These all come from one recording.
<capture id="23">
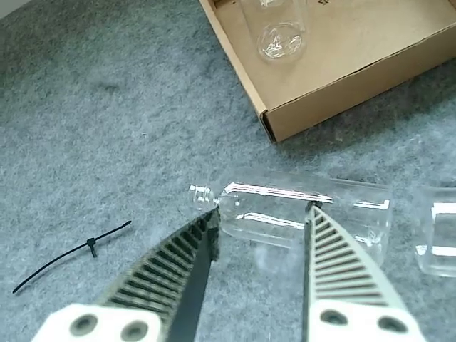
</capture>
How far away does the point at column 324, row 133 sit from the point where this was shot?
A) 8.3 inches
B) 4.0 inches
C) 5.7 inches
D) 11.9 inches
A) 8.3 inches
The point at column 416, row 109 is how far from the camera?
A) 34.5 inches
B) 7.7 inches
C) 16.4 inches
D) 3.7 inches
B) 7.7 inches
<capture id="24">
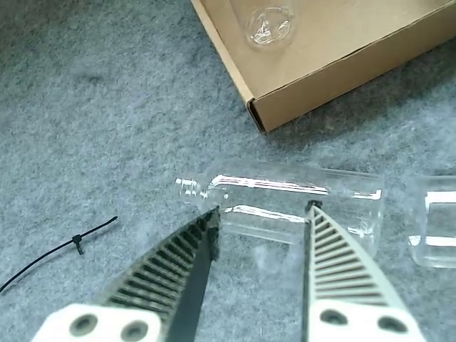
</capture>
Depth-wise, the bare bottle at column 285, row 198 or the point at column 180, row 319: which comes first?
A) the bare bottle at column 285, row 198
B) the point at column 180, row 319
B) the point at column 180, row 319
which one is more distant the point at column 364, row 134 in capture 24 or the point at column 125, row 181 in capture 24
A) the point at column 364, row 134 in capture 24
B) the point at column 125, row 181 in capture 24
B) the point at column 125, row 181 in capture 24
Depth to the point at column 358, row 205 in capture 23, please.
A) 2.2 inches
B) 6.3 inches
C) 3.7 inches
B) 6.3 inches
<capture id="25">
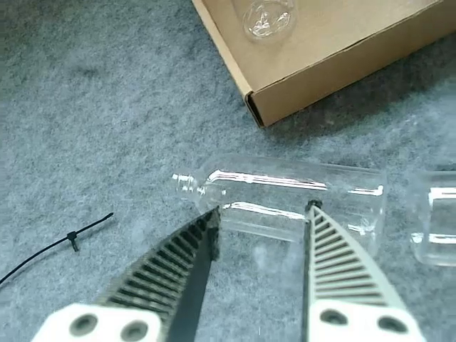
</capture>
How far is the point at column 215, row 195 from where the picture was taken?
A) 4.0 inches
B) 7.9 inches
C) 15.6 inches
B) 7.9 inches
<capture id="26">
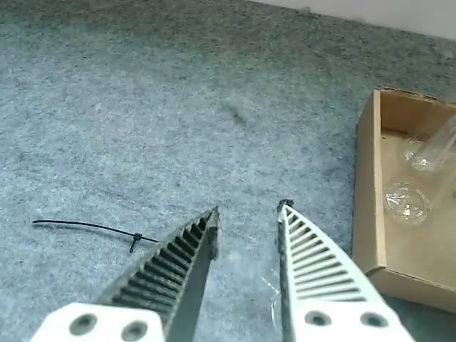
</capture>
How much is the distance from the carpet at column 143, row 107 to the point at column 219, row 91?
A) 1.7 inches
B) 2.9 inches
B) 2.9 inches
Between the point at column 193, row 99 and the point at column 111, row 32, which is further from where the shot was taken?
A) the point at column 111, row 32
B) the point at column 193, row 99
A) the point at column 111, row 32
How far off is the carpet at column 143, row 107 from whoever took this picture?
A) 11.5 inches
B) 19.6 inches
A) 11.5 inches
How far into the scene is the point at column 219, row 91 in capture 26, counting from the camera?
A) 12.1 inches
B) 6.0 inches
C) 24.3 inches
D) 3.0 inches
A) 12.1 inches
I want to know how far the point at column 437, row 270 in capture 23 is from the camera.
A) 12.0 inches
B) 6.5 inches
B) 6.5 inches
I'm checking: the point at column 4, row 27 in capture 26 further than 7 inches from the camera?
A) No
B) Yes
B) Yes
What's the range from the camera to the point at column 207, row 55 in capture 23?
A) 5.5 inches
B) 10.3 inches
B) 10.3 inches
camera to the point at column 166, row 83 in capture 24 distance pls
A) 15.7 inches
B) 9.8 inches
B) 9.8 inches
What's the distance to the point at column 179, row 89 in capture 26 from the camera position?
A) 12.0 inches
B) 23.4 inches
A) 12.0 inches
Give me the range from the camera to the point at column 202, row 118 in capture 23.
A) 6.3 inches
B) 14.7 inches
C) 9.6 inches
C) 9.6 inches
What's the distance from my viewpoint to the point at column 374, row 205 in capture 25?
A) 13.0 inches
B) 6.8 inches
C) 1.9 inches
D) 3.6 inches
B) 6.8 inches
